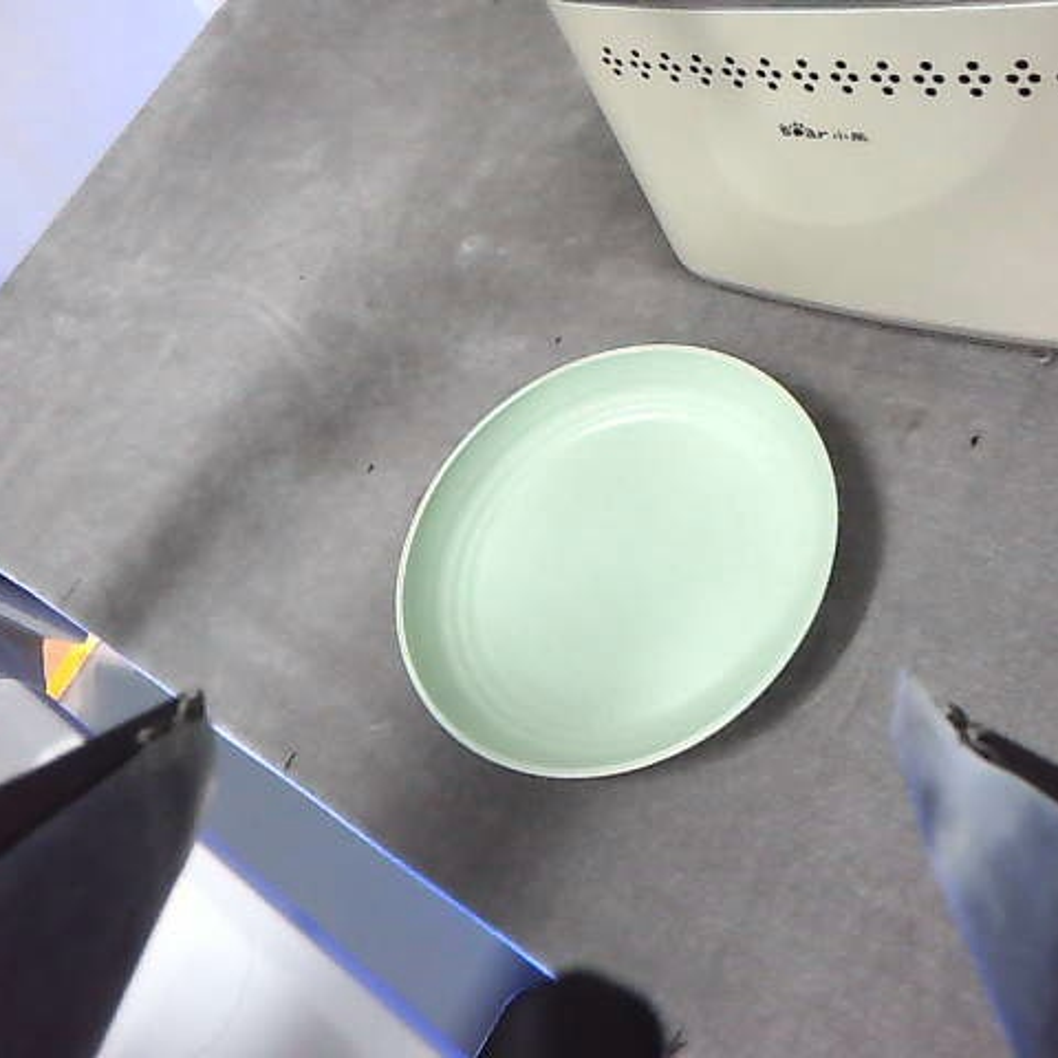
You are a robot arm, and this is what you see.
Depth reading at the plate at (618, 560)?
Looks like 0.426 m.
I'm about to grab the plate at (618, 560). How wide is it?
0.196 m, roughly.
